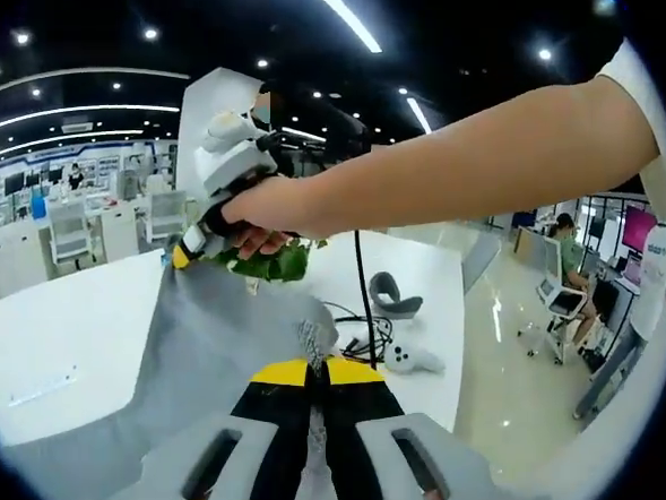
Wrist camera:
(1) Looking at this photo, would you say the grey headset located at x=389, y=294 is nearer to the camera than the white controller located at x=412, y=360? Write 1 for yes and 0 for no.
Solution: 0
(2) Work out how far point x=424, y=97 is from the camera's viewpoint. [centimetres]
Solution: 333.7 cm
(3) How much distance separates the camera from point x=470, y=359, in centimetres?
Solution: 158.8 cm
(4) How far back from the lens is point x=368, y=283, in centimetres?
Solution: 83.7 cm
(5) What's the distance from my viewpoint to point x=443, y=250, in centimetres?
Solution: 143.6 cm
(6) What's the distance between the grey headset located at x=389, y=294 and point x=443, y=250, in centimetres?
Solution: 92.4 cm
